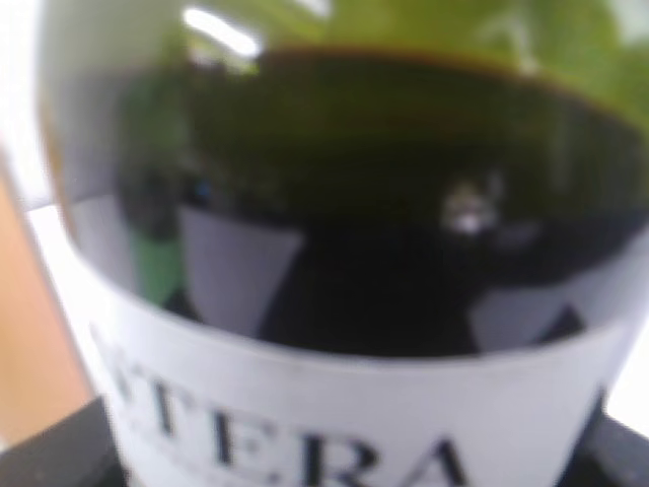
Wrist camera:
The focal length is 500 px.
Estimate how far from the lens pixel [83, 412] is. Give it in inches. 3.1 in
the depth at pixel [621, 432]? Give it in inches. 2.9 in
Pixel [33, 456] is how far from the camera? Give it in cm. 6.7 cm
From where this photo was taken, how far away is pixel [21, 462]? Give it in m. 0.065 m
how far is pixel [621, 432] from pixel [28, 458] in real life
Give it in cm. 8.3 cm
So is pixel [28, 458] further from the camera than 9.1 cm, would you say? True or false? False
